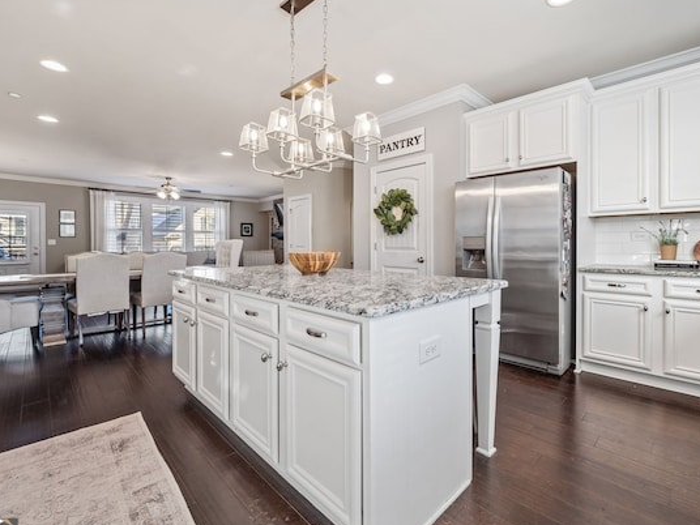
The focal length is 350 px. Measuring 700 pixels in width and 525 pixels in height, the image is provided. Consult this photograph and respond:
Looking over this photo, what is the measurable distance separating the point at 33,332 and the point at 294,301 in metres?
4.39

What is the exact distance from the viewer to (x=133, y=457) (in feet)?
5.84

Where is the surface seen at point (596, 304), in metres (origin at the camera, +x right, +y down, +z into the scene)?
(2.02, 0.35, 2.86)

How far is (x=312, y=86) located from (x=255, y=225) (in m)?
9.39

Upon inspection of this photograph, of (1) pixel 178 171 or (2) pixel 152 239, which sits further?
(2) pixel 152 239

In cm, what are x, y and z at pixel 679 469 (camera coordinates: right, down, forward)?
(159, 100, 167)

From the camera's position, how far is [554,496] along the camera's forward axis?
4.89 feet

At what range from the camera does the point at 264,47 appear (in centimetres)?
264

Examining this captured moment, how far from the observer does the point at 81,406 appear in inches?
93.9

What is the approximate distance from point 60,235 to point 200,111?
627 centimetres

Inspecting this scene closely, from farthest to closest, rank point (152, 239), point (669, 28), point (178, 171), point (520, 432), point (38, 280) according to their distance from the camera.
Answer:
point (152, 239), point (178, 171), point (38, 280), point (669, 28), point (520, 432)

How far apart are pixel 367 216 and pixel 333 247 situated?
2.03 m

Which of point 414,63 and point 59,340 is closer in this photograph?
point 414,63

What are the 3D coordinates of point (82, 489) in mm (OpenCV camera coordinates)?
(-1172, 996, 1542)

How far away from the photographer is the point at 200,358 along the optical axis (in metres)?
2.16

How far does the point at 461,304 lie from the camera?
150 cm

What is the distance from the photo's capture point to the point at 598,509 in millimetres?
1416

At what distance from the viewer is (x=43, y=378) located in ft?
9.59

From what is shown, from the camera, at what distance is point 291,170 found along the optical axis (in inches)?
103

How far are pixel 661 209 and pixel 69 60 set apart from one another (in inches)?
188

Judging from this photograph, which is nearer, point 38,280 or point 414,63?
point 414,63

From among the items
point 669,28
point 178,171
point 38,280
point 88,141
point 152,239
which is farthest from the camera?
point 152,239

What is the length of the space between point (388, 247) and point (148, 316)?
12.8 feet
